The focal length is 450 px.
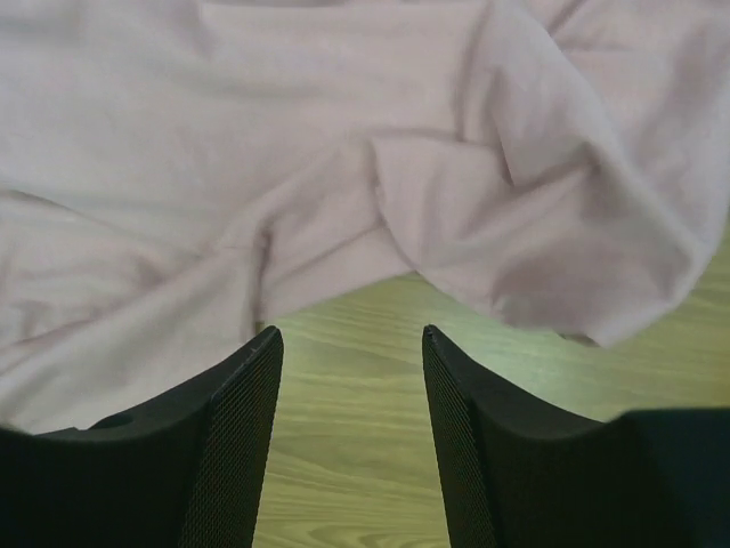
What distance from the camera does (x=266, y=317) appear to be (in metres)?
0.280

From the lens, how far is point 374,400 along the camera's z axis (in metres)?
0.289

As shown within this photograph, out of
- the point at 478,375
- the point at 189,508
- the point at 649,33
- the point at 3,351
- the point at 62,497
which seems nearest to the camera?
the point at 62,497

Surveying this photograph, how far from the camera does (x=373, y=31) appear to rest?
24.3 cm

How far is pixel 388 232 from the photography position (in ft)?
0.872

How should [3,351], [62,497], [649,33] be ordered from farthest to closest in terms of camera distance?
[3,351]
[649,33]
[62,497]

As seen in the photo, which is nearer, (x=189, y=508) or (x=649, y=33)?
(x=189, y=508)

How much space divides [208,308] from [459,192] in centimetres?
16.1

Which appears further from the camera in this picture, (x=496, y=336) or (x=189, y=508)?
(x=496, y=336)

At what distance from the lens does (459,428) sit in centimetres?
9.0

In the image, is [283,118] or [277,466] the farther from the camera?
[277,466]

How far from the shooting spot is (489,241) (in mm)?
265

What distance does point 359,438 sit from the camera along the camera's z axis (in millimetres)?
296

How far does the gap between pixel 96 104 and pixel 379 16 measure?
169 mm

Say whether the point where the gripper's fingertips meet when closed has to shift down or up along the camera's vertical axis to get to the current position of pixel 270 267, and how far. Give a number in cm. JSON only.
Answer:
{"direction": "up", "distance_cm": 2.5}

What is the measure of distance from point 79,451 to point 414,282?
234mm

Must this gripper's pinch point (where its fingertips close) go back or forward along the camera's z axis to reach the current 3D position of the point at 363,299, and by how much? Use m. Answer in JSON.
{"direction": "forward", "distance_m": 0.126}

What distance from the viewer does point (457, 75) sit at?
246mm

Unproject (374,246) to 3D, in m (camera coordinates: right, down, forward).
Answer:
(0.004, -0.018, 0.268)

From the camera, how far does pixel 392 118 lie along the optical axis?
252 mm

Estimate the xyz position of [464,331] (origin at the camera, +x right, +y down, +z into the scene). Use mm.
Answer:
(60, 34, 278)

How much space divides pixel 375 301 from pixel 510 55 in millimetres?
158

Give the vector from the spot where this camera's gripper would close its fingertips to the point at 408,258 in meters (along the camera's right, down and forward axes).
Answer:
(0.030, -0.030, 0.120)

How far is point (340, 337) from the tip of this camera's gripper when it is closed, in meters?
0.133

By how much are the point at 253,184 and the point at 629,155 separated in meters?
0.216

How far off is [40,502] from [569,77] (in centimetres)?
28.0

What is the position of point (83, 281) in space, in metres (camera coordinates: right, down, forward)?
(-0.178, 0.003, 0.278)
